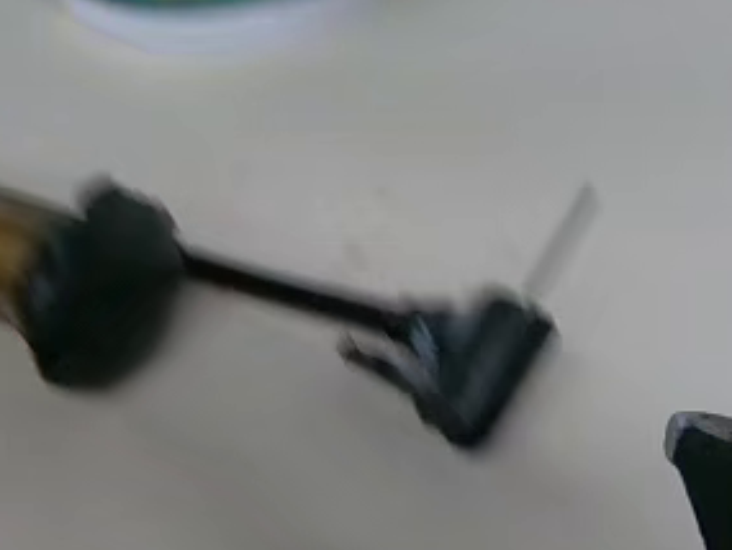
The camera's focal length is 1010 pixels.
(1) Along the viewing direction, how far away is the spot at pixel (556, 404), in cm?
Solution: 20.8 cm
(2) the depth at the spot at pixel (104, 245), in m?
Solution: 0.217 m
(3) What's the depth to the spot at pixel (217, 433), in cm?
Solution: 21.1 cm
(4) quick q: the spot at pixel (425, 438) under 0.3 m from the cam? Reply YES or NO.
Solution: YES
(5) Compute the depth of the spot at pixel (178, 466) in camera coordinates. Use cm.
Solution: 20.5 cm
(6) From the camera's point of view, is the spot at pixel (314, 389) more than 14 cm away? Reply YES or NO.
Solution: YES
